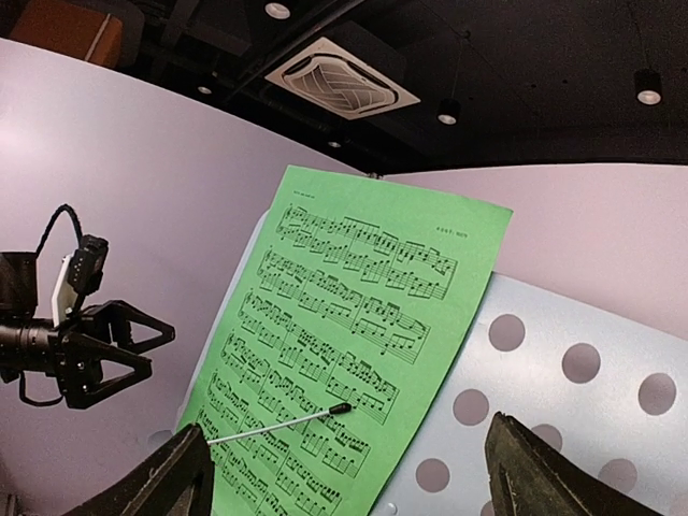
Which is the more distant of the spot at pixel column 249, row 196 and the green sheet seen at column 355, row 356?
The spot at pixel column 249, row 196
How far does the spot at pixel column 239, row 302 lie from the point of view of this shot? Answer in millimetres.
311 mm
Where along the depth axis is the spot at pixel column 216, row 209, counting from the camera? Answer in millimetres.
708 mm
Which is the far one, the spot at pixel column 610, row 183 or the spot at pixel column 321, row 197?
The spot at pixel column 610, row 183
